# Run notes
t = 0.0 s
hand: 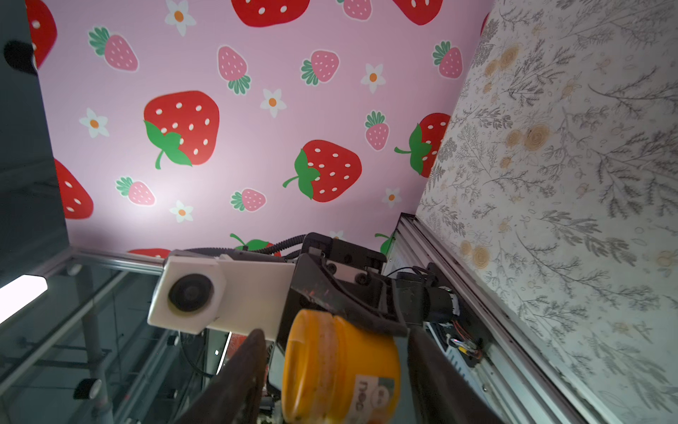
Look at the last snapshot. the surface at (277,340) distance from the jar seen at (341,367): 9.0 centimeters.
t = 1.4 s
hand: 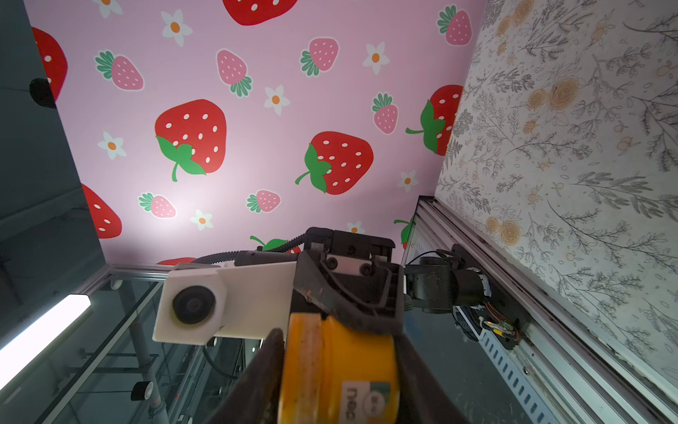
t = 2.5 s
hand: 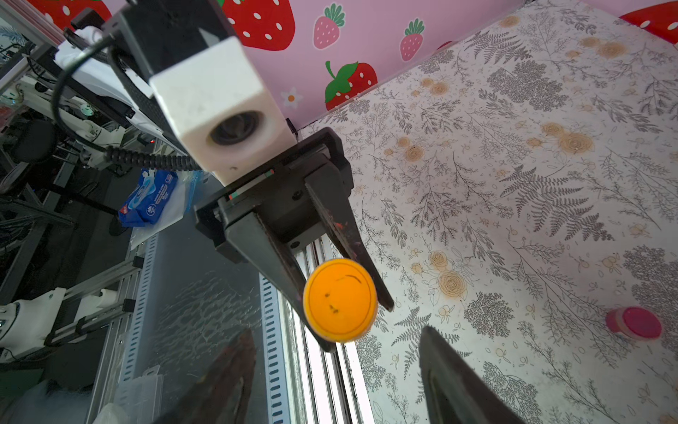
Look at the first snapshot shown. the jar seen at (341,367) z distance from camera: 7.6 centimeters.
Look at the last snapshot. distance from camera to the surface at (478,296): 36.3 centimeters.
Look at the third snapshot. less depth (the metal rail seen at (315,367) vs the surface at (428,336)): The surface at (428,336).
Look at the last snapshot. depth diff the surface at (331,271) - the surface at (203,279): -46.4 centimeters.
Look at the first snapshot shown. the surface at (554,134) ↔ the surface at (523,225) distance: 12.9 centimeters.
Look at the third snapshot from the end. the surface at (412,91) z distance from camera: 61.9 centimeters.
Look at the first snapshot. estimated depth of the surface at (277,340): 15.2 centimeters.
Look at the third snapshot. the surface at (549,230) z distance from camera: 36.6 centimeters.
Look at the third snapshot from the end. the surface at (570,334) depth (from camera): 28.6 centimeters.
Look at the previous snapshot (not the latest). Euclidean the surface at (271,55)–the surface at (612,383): 73.7 centimeters.
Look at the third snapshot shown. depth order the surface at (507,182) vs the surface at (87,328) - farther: The surface at (87,328).
